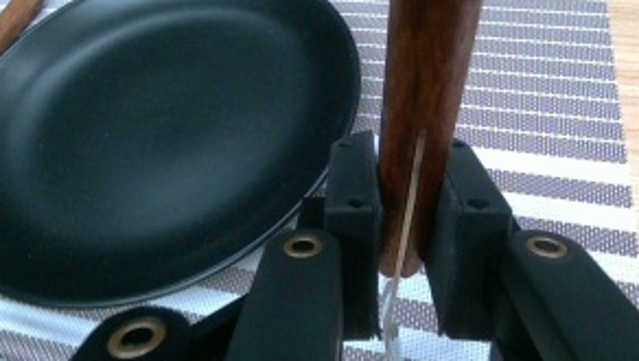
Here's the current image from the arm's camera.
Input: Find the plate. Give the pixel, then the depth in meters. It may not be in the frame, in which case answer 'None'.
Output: (138, 121), 0.260 m
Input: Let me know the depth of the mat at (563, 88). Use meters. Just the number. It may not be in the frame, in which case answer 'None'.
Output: 0.233
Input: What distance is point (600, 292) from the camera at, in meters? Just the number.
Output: 0.060
